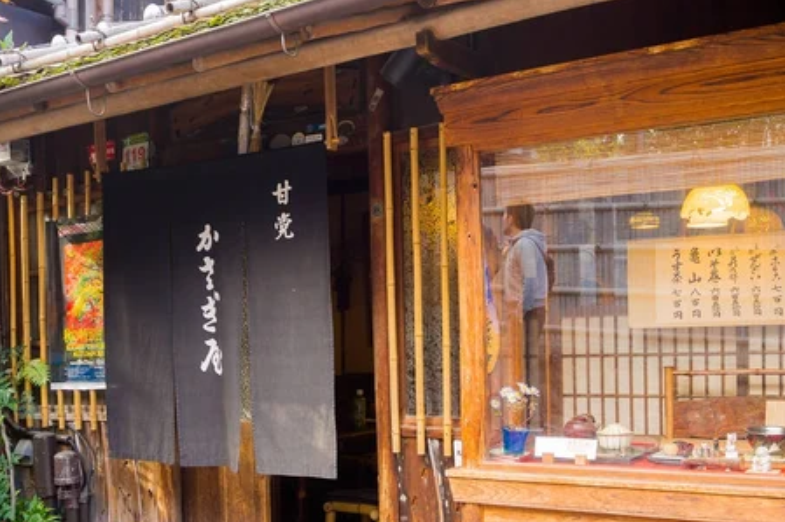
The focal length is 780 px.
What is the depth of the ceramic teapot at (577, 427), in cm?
513.5
